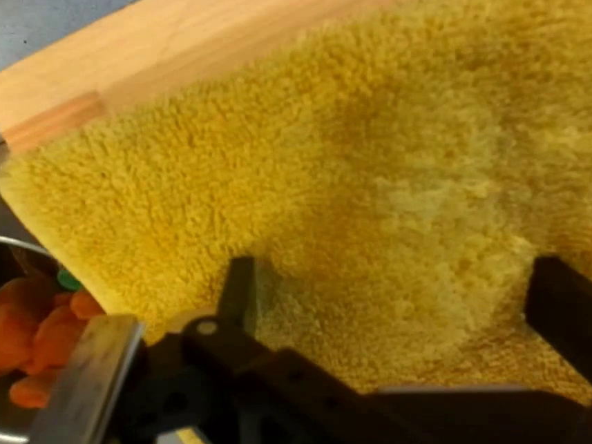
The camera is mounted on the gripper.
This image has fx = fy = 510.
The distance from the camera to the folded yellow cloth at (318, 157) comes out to 0.143m.
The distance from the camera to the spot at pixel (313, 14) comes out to 0.141m.
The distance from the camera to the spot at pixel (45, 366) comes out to 0.246m.
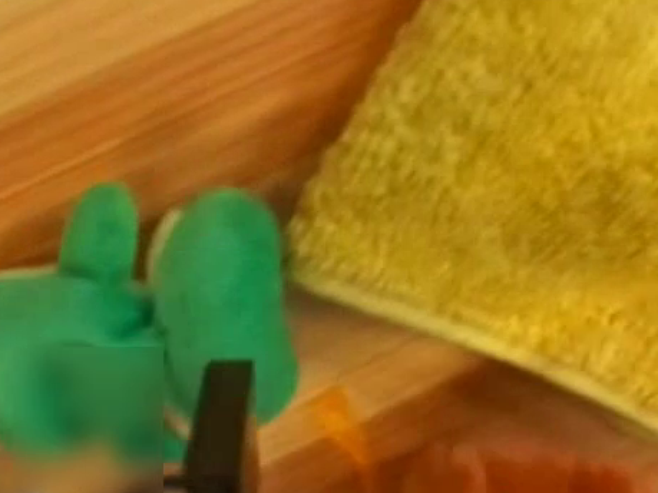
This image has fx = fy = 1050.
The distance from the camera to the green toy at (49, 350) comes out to 0.183m.
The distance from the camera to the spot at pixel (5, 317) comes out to 0.182m.
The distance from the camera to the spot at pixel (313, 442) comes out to 0.224m.
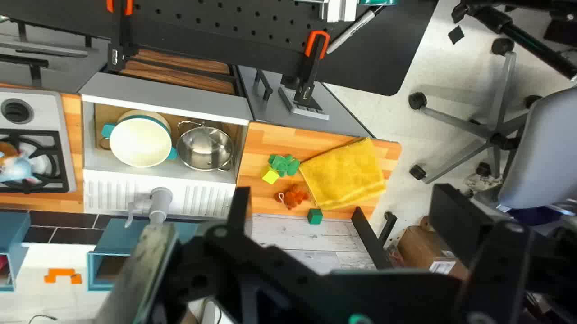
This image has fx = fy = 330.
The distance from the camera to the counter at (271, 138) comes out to 0.735m.
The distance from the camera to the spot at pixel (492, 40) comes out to 1.319m.
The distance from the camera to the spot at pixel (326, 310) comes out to 0.072m.
